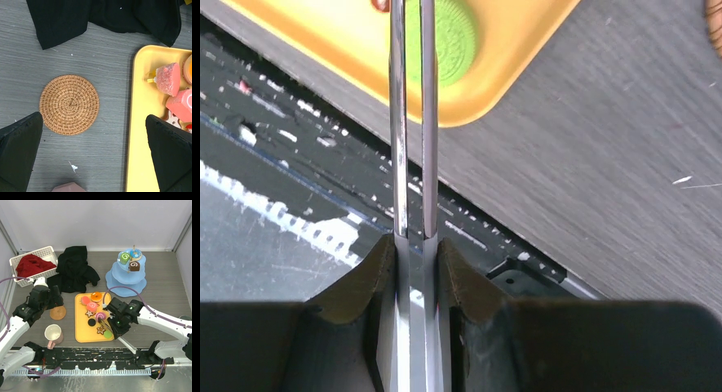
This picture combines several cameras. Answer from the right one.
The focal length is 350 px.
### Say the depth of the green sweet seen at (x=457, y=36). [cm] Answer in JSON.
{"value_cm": 16.2}

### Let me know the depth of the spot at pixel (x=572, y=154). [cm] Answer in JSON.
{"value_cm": 20.5}

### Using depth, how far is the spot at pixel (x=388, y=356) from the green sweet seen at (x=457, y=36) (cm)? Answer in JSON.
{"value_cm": 13.6}

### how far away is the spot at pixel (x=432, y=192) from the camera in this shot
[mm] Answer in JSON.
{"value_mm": 117}

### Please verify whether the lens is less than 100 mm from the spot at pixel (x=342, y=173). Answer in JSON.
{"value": false}

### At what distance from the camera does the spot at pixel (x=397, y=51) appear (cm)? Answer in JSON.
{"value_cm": 10.8}

